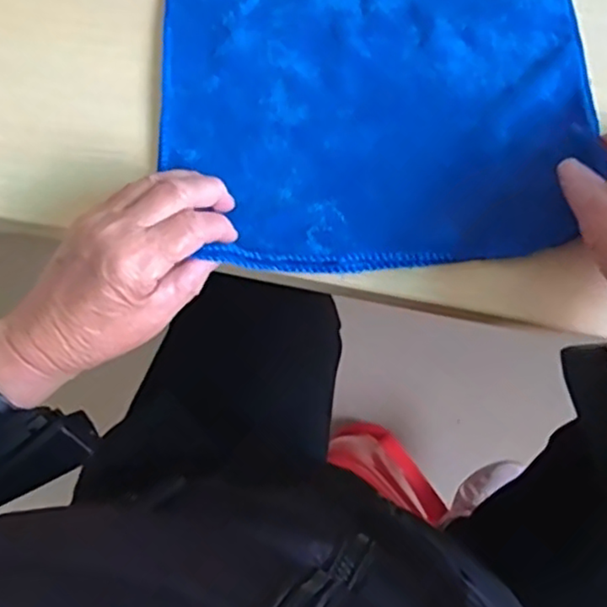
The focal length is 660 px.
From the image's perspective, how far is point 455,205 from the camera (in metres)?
0.389

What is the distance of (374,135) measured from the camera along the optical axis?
413 millimetres

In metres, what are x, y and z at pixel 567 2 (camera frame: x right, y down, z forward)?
(0.179, -0.204, 0.430)

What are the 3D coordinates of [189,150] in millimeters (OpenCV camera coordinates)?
(-73, -100, 429)

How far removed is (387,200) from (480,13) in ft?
0.503

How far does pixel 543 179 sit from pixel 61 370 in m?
0.295

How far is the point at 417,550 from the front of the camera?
0.398m

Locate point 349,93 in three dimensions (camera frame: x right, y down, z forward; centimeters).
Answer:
(3.0, -13.7, 42.3)

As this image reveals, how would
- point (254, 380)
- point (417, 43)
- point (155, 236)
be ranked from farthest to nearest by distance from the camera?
1. point (254, 380)
2. point (417, 43)
3. point (155, 236)

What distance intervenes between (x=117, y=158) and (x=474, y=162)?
0.758ft

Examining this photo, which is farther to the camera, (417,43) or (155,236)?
(417,43)

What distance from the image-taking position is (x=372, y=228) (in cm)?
39.4

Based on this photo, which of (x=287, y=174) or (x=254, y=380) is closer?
(x=287, y=174)

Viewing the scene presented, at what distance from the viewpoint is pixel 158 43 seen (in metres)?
0.458

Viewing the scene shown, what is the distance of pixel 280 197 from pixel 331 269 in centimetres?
5.7

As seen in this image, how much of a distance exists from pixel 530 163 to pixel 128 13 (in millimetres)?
302

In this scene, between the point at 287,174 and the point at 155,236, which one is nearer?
the point at 155,236

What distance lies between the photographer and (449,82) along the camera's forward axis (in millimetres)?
419

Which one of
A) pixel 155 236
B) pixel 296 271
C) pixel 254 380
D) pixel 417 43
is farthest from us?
pixel 254 380

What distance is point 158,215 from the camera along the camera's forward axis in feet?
1.184

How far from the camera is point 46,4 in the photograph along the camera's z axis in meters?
0.491

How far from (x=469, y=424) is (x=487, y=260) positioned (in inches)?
30.29

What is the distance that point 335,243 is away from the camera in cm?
39.4
